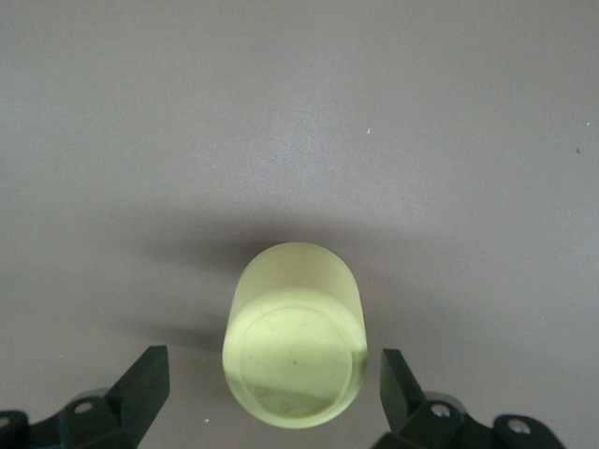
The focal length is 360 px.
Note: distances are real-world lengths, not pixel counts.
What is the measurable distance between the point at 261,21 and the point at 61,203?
160 millimetres

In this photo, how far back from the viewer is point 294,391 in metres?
0.136

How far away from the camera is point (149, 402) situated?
131mm

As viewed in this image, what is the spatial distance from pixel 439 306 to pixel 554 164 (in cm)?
11.0

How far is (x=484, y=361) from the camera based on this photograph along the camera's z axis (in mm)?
221

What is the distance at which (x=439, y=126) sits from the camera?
0.702 ft

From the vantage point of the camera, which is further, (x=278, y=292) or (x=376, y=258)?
(x=376, y=258)

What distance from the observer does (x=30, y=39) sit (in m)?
0.208

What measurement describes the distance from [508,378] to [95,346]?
0.254 meters

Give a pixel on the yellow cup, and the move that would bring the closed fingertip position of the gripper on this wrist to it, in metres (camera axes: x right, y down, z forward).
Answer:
(295, 347), offset (0.008, -0.014, -0.029)

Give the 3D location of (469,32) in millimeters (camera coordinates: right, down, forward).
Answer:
(99, -114, 211)

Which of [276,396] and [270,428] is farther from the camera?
[270,428]

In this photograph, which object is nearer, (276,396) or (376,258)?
(276,396)

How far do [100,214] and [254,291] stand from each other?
0.124m

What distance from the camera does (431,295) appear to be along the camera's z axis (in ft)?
0.718

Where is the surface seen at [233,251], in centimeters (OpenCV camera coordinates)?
(-4.1, 1.5, 21.6)

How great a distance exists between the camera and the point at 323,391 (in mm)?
136

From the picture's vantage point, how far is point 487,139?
215 mm
